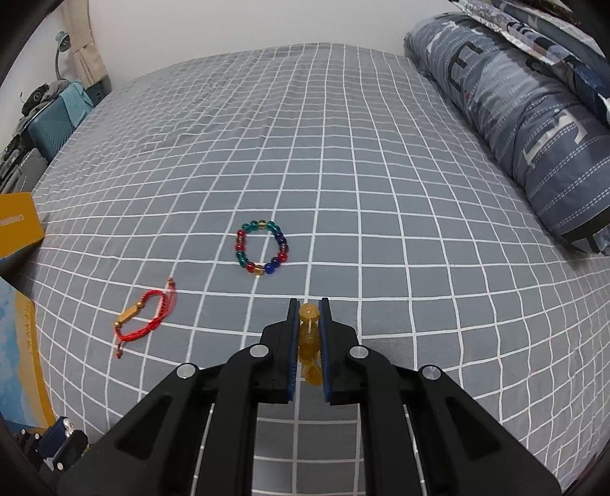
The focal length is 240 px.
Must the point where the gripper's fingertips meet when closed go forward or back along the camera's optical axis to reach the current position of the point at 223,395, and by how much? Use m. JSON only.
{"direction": "back", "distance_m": 0.076}

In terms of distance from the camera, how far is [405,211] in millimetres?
273

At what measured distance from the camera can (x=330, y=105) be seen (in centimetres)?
45.6

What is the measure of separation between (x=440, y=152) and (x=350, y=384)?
441 mm

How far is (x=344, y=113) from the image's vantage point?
0.434 m

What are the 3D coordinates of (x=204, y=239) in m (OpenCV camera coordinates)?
(-0.123, -0.010, 0.249)

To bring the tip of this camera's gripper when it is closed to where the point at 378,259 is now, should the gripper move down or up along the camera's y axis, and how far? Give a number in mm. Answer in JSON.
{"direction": "up", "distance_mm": 25}

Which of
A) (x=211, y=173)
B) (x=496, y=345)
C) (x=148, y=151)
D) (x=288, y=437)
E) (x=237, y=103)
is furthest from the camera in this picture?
(x=237, y=103)

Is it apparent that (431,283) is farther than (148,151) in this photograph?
No

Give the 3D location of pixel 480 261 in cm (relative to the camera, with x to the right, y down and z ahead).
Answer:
(20.1, 1.6, 22.5)

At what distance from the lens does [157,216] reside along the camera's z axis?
273 mm

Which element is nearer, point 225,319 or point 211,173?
point 225,319

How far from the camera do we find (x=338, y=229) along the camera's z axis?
25.7 cm

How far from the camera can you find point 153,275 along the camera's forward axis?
0.719ft

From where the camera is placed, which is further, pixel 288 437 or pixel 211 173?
pixel 211 173

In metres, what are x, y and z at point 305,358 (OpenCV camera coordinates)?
(-0.002, 0.053, 0.103)

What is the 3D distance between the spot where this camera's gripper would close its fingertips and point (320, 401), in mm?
90

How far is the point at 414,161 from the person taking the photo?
0.344 metres

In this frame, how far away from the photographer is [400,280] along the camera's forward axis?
0.218 m

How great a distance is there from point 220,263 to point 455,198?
1.063 feet

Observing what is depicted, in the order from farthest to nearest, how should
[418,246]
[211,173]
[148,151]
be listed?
[148,151]
[211,173]
[418,246]

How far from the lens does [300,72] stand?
54.8cm

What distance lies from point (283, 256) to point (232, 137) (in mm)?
289

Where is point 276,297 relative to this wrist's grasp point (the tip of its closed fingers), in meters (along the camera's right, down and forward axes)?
(-0.033, 0.009, 0.081)

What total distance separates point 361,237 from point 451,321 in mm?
131

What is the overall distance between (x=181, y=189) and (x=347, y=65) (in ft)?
2.059

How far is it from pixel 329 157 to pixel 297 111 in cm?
19.0
